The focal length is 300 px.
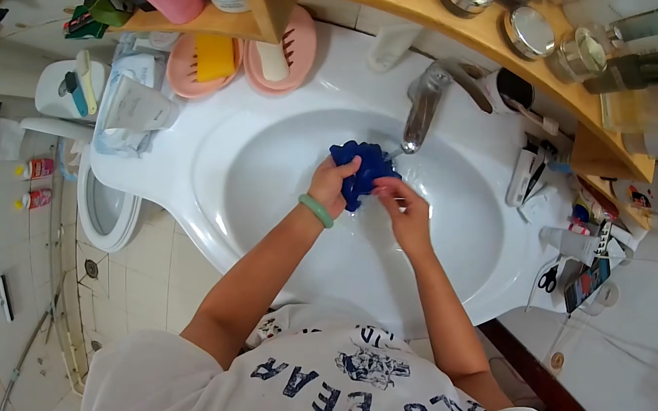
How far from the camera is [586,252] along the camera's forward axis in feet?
1.255

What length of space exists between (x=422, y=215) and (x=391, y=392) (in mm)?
273

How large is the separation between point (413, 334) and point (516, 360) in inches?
17.94

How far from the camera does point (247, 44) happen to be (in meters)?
0.434

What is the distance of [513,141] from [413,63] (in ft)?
0.780

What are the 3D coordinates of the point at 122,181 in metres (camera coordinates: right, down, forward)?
(-0.404, -0.059, 0.488)

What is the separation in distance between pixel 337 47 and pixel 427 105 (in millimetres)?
184

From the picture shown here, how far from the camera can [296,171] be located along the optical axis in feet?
1.946

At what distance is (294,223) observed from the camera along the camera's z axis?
1.380 feet

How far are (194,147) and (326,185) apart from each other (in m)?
0.247

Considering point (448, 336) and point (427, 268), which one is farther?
point (427, 268)

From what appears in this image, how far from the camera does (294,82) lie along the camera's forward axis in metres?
0.449

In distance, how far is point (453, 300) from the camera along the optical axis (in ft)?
1.333

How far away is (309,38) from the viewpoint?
0.422m

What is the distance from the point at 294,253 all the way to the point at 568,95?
37.6 cm

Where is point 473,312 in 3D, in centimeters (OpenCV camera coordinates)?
(31.8, 22.7, 57.2)

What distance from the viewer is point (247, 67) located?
1.452ft

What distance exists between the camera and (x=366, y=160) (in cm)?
49.2

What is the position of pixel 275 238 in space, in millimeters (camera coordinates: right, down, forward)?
(-74, 45, 412)
